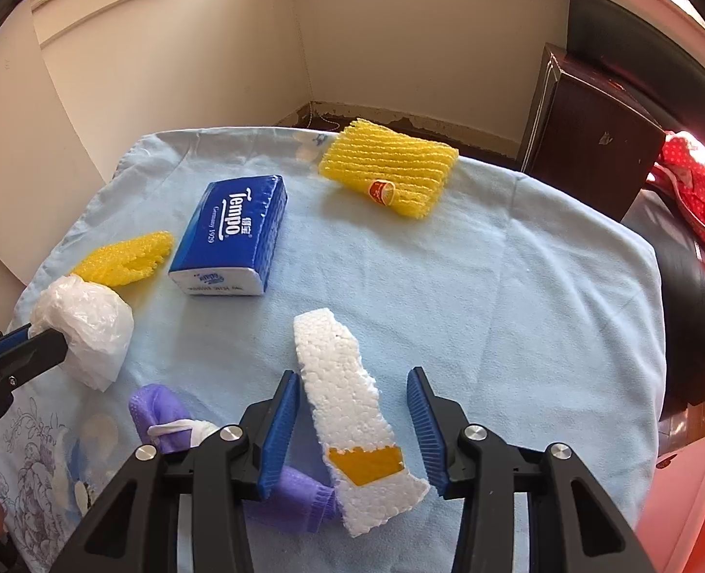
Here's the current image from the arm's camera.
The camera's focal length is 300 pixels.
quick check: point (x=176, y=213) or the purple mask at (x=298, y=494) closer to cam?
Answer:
The purple mask at (x=298, y=494)
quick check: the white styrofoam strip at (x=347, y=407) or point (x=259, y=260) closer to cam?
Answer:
The white styrofoam strip at (x=347, y=407)
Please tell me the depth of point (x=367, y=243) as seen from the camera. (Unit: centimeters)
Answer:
17 centimeters
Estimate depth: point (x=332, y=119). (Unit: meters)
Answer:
1.25 meters
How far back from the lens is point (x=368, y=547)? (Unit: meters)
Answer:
0.09 meters
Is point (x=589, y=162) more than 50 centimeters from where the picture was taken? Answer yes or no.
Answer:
No
